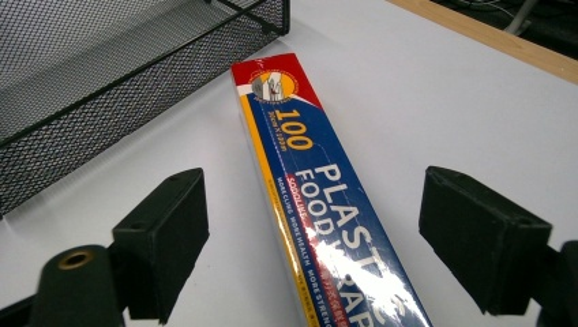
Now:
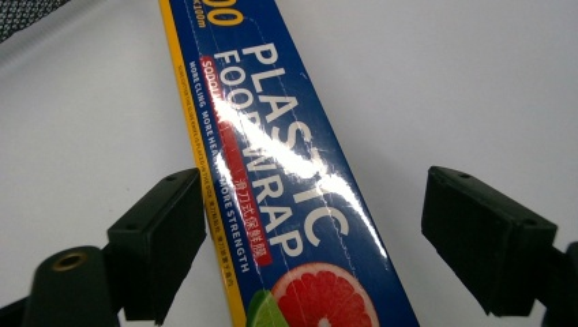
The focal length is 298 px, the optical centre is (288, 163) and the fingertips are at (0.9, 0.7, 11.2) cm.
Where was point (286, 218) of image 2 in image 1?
[359, 302]
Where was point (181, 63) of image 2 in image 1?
[271, 178]
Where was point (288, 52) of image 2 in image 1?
[348, 171]
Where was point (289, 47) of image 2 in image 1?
[348, 167]
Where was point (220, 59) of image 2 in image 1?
[299, 176]
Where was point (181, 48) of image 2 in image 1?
[270, 166]
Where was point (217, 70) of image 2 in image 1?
[298, 185]
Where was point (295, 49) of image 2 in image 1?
[352, 169]
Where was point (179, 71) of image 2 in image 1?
[269, 184]
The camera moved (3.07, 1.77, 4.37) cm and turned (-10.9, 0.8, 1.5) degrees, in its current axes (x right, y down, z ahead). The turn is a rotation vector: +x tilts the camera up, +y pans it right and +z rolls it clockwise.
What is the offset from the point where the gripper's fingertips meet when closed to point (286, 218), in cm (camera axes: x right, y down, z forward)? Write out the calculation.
Match in image 1: (359, 302)
Lens distortion: small
Corrected for the turn = (359, 302) rotated by (10.9, -0.8, -1.5) degrees = (353, 236)
Shift in x = 353 − 286 = 67 px
Pixels from centre = 353 − 288 = 65 px
Depth = (focal length × move right − pixels from centre × move ahead) / shift = (298 × 3.07 − 65 × 4.37) / 67 = (914.86 − 284.05) / 67 = 630.81 / 67 = 9.4 cm
Right of the camera = (x − centre x) × depth / focal length = (286 − 288) × 9.4 / 298 = -0.1 cm
Down from the camera = (y − centre y) × depth / focal length = (218 − 163) × 9.4 / 298 = 1.7 cm
From the fingertips = (right, down, depth) − fingertips = (-0.1, 1.7, 9.4) − (0.9, 0.7, 11.2) = (-1.0, 1.0, -1.8) cm
Between the fingers? yes
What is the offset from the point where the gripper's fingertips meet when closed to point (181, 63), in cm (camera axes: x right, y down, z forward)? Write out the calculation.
Match in image 1: (271, 178)
Lens distortion: small
Corrected for the turn = (271, 178) rotated by (10.9, -0.8, -1.5) degrees = (266, 122)
Shift in x = 266 − 181 = 85 px
Pixels from centre = 266 − 288 = -22 px
Depth = (focal length × move right − pixels from centre × move ahead) / shift = (298 × 3.07 − (-22) × 4.37) / 85 = (914.86 − (-96.14)) / 85 = 1011 / 85 = 11.9 cm
Right of the camera = (x − centre x) × depth / focal length = (181 − 288) × 11.9 / 298 = -4.3 cm
Down from the camera = (y − centre y) × depth / focal length = (63 − 163) × 11.9 / 298 = -4.0 cm
From the fingertips = (right, down, depth) − fingertips = (-4.3, -4.0, 11.9) − (0.9, 0.7, 11.2) = (-5.2, -4.7, 0.7) cm
Between the fingers? no
